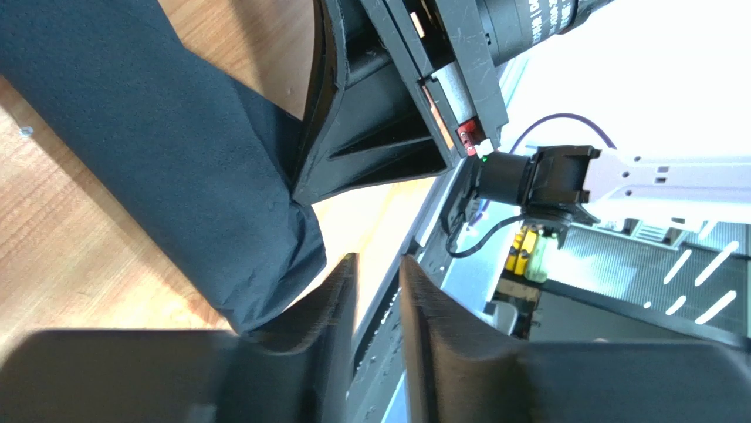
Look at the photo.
1. In order to align with the napkin seen at (176, 176), should the arm translate left or right? Tell me briefly.
Confirmed: left.
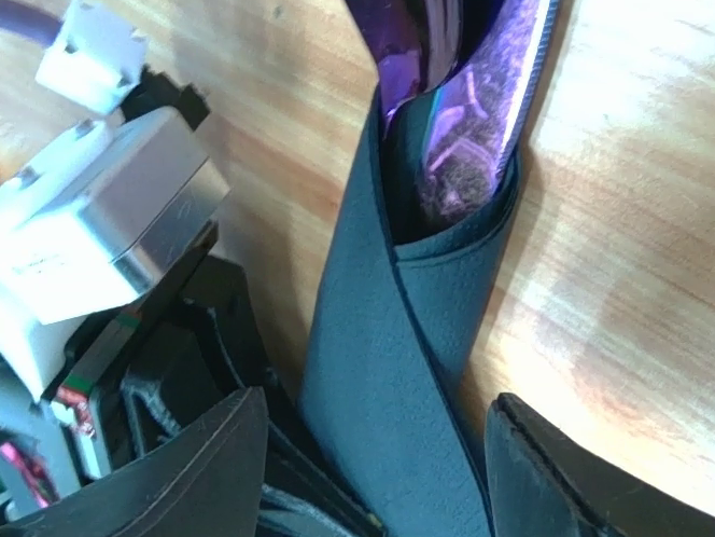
2. In order to align with the utensils seen at (456, 84), should the arm translate left or right? Tell me briefly.
Confirmed: right.
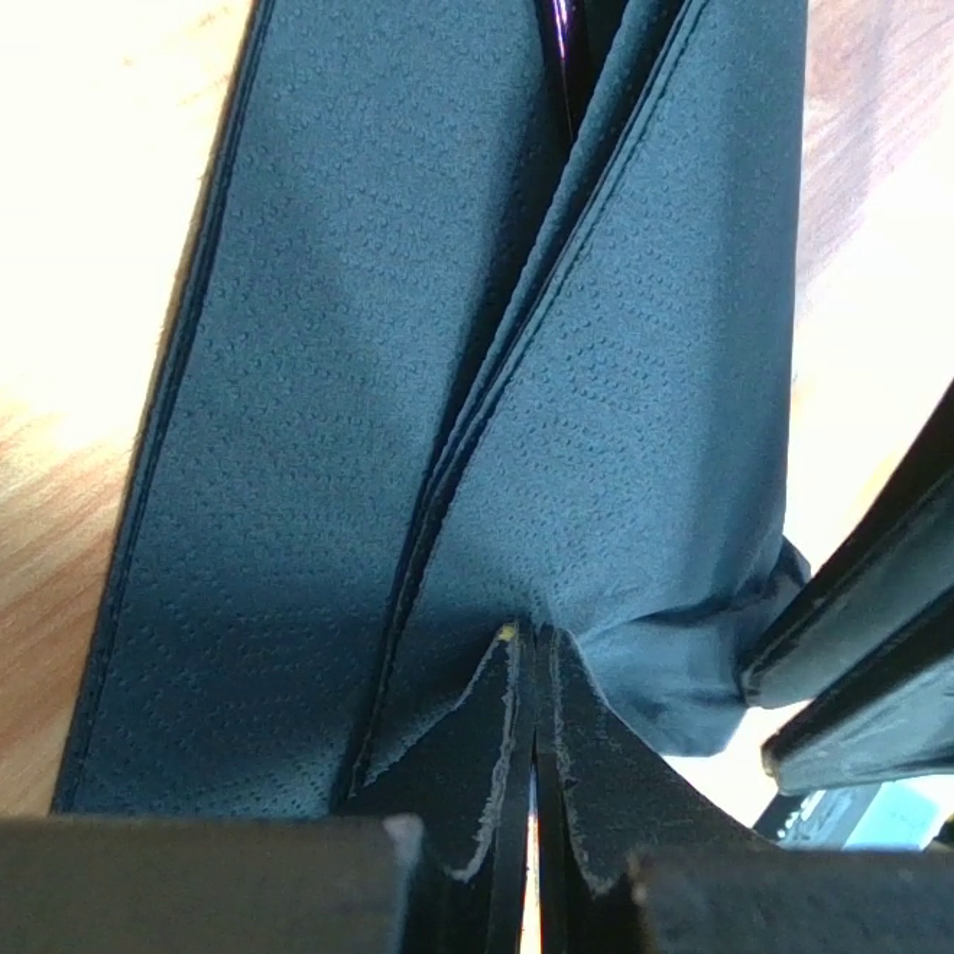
3. In order to align with the napkin seen at (320, 390), should the arm translate left or right? Tell me briefly.
Confirmed: left.
